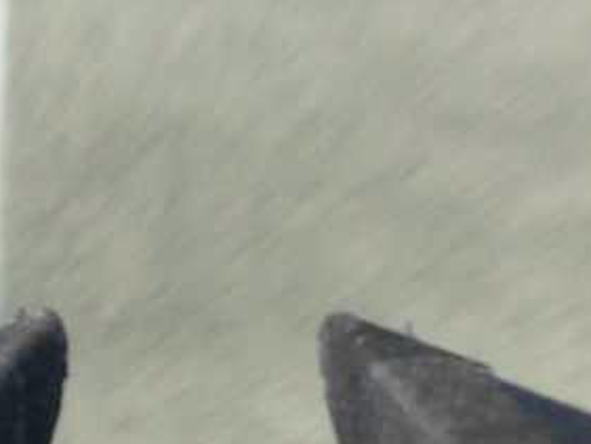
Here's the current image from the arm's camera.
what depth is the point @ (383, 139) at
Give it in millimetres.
387

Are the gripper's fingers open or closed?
The fingers are open, with a clear gap between them.

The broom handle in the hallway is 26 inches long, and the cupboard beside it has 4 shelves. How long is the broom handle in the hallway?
26 inches

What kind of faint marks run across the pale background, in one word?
Streaks

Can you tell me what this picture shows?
It shows the tips of two dark gripper fingers in front of a blurry, pale greyish-green surface.

